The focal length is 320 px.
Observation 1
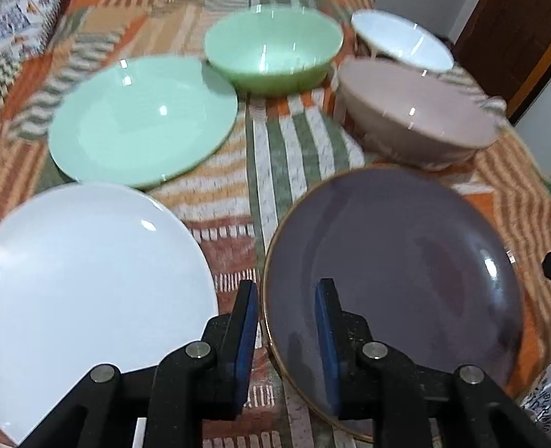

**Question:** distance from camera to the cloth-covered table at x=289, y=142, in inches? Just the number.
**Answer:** 9.8

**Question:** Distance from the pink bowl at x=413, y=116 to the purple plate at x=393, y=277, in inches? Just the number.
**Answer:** 7.4

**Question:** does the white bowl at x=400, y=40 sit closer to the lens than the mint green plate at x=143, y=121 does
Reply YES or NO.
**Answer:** NO

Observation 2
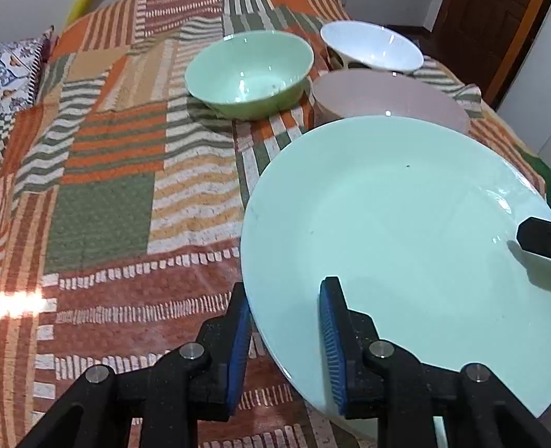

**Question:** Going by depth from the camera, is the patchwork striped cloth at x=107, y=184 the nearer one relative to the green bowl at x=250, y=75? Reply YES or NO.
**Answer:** YES

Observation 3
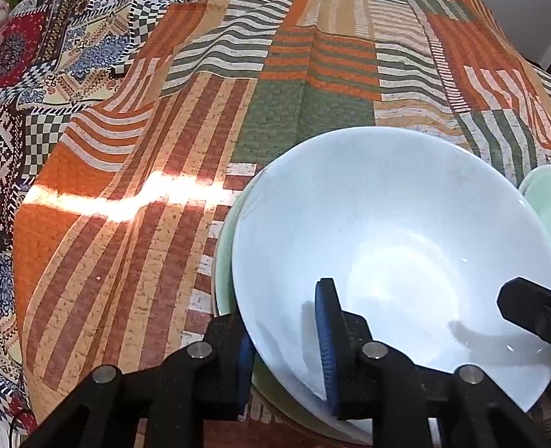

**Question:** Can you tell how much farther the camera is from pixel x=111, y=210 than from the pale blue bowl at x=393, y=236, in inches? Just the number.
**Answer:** 2.7

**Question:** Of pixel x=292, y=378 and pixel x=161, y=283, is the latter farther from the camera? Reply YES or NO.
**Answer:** YES

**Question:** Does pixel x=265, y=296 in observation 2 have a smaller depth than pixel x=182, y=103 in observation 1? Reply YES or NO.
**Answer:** YES

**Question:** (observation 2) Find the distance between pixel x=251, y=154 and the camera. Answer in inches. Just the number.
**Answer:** 11.7

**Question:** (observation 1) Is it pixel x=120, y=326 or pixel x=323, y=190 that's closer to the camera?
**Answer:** pixel x=120, y=326

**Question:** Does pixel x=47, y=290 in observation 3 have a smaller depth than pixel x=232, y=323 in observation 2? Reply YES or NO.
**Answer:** NO

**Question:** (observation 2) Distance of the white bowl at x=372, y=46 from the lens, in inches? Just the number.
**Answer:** 16.1

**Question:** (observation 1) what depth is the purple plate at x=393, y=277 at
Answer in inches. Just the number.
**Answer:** 7.9

